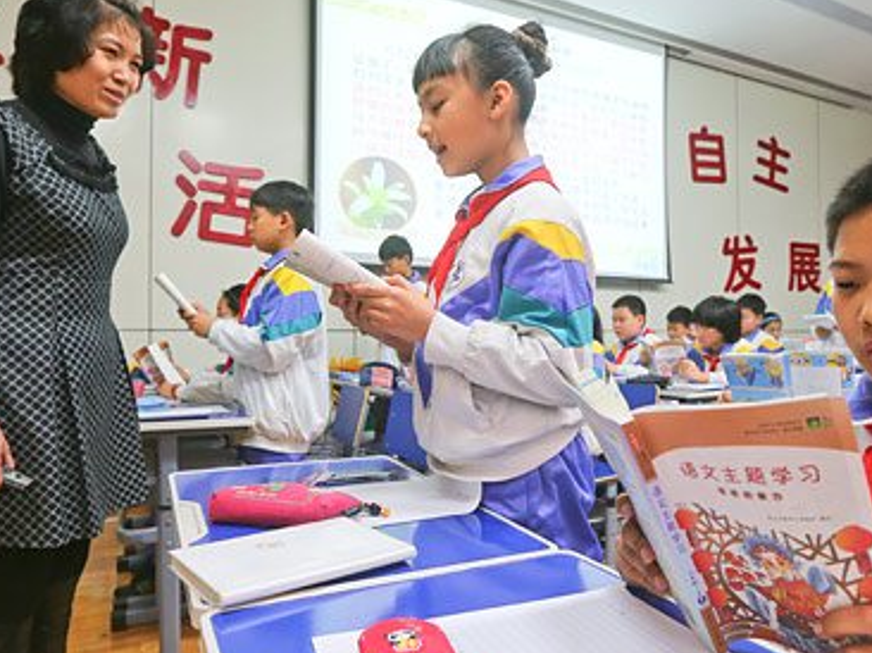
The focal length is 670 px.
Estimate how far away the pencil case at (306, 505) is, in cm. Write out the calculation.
Opposite edges: (209, 520), (380, 508)
Actual size ≈ 23.2 cm
Size in pixels = √((380 - 209)² + (520 - 508)²) = 171 px
Distance = focal length × actual size / size in pixels = 670 × 23.2 / 171 = 90.9 cm
